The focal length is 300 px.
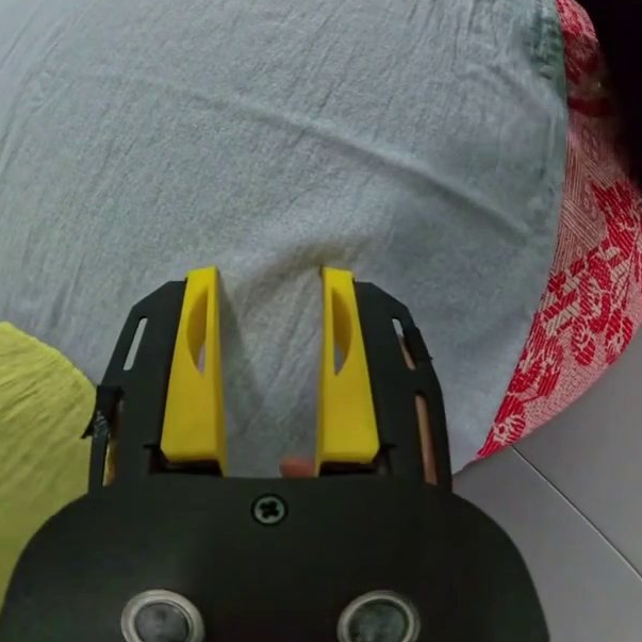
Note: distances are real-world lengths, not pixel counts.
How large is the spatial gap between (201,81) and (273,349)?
328mm

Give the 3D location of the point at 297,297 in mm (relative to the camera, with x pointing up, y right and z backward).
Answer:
(24, -24, -307)

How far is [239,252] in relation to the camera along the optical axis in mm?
297

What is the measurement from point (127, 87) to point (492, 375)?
58.0cm

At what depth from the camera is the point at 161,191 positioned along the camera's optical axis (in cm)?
28.2

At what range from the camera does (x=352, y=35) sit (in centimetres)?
25.7

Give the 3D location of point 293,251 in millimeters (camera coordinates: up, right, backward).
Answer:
(71, -28, -299)

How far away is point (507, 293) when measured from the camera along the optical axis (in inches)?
12.40

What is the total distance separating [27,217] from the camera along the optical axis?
0.274 m

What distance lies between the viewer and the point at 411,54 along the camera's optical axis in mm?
265

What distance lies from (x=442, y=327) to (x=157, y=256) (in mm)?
327

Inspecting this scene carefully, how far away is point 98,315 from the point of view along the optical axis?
30.3cm

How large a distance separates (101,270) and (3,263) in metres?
0.224

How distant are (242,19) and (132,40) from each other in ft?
0.535

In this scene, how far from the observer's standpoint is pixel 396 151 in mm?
287

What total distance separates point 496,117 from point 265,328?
378 mm

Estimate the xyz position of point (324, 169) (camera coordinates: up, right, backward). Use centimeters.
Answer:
(15.7, 0.7, -28.7)

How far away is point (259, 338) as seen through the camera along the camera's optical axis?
313mm
